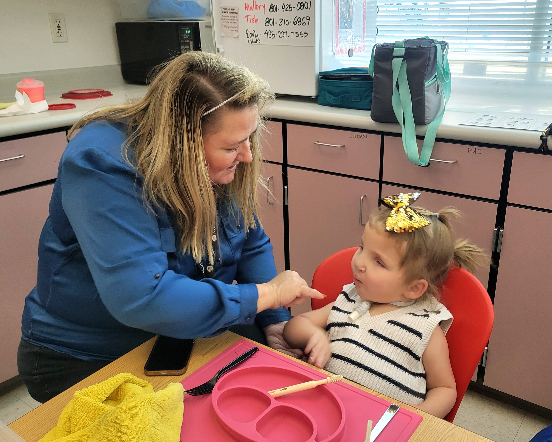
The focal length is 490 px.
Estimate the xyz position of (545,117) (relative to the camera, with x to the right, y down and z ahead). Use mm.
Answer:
(932, -357, 1703)

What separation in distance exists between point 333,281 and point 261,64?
1278mm

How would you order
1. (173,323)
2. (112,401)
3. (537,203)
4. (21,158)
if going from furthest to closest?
1. (21,158)
2. (537,203)
3. (173,323)
4. (112,401)

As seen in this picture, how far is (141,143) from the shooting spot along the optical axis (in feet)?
3.33

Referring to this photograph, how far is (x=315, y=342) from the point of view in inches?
41.3

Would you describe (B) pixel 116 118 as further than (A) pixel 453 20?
No

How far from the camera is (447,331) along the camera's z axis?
1074 mm

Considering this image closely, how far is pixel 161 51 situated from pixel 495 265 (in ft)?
6.19

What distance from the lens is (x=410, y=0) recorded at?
87.9 inches

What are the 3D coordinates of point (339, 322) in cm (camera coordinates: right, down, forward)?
(15, 24, 115)

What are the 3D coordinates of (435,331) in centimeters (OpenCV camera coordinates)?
(33, 23, 104)

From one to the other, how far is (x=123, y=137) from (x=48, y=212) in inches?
40.0

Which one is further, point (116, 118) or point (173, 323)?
point (116, 118)

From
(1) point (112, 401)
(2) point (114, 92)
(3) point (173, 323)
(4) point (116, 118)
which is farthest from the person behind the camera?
(2) point (114, 92)

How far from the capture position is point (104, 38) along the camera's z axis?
9.08 feet

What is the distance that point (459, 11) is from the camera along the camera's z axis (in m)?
2.10

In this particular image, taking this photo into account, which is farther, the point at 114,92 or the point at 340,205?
the point at 114,92

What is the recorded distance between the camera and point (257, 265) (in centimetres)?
129

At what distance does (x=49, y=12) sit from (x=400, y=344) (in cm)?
241

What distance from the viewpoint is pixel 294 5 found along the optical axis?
1.98m

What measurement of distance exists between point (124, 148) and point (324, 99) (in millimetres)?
1213

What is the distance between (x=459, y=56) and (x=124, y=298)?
187 centimetres

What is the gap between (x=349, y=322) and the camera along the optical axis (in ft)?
3.73
